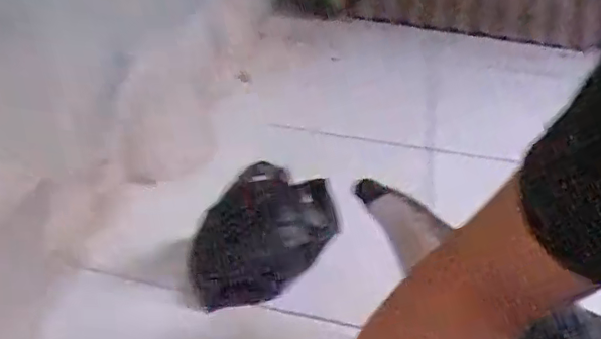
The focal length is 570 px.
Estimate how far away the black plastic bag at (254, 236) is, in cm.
75.6
